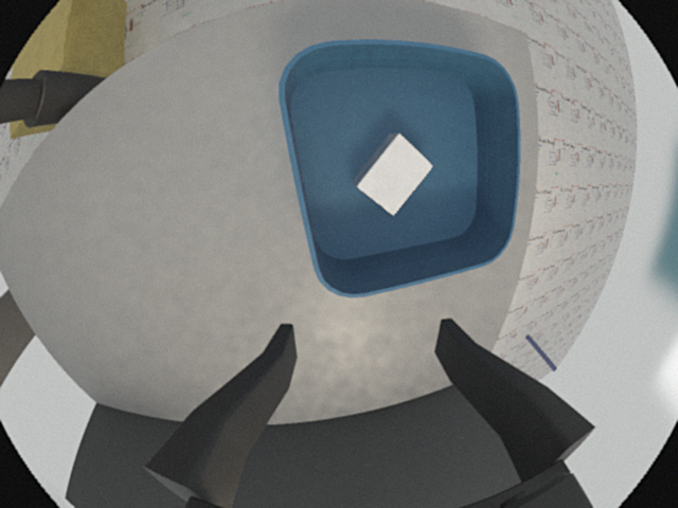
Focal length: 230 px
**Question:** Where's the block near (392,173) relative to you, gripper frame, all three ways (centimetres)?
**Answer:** 3.3 cm to the right; 8.3 cm up; 12.4 cm forward

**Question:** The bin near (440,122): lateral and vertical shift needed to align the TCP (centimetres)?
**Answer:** 9.0 cm to the right; 14.4 cm up

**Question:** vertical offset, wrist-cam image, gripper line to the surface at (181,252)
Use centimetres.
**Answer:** 0.7 cm up

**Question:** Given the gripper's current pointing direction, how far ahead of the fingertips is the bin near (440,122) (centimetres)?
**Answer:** approximately 14.5 cm

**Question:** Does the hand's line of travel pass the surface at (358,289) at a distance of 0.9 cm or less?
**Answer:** no

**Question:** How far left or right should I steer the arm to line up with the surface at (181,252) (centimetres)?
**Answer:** 19.5 cm to the left

